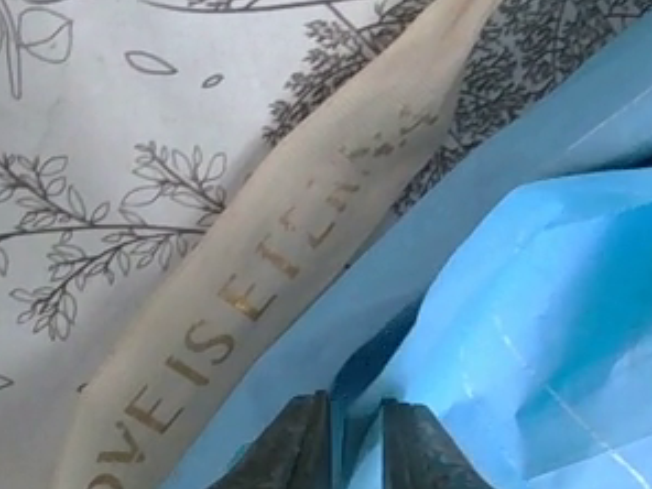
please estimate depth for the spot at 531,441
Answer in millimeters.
Approx. 160 mm
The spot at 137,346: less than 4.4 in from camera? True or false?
False
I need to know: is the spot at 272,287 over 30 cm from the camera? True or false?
False
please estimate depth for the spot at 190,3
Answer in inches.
Approx. 6.8 in
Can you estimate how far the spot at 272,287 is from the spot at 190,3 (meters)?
Approx. 0.053 m
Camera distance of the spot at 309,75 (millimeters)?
Approx. 179 mm
